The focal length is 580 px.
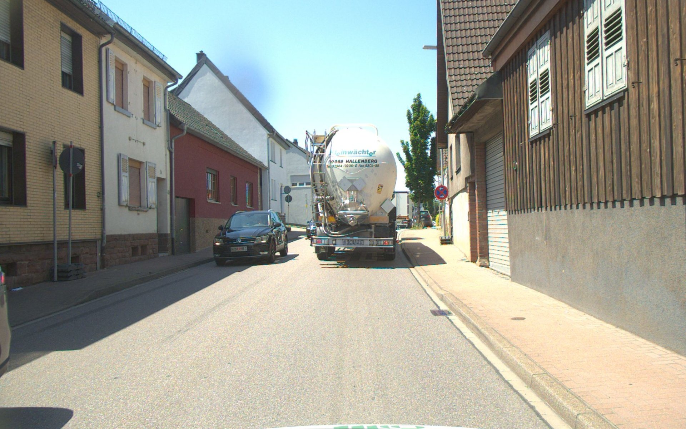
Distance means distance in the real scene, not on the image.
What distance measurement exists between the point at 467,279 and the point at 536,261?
2.79 meters

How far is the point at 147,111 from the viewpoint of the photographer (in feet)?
63.7

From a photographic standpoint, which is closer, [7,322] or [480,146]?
[7,322]

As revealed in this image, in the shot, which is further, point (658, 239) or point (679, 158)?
point (658, 239)

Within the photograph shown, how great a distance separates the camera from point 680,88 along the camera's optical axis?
16.8 feet

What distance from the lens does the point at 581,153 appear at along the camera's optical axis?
299 inches

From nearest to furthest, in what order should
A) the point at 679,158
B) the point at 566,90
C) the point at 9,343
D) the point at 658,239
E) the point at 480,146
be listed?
the point at 9,343 → the point at 679,158 → the point at 658,239 → the point at 566,90 → the point at 480,146

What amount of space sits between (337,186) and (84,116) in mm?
6678

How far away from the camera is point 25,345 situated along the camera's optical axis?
448 centimetres

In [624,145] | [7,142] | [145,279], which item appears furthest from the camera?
[145,279]

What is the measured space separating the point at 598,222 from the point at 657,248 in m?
1.41

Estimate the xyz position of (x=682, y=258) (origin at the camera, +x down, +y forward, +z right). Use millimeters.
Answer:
(410, 5242, 3036)

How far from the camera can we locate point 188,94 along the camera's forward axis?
4203 cm

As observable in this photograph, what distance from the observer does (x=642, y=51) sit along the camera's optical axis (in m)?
5.79

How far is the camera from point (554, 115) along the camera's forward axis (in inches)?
336

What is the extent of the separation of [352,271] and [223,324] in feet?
23.5

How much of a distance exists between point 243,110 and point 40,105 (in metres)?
29.6

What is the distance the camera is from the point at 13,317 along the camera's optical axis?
14.2ft

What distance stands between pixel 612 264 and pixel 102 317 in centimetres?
740

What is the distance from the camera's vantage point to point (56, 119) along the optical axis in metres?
13.2

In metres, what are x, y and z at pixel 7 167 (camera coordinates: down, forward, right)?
(-0.85, 11.97, -7.09)

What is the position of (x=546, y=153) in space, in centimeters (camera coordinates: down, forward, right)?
(-85, 893, 307)

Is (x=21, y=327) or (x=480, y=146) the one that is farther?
(x=480, y=146)
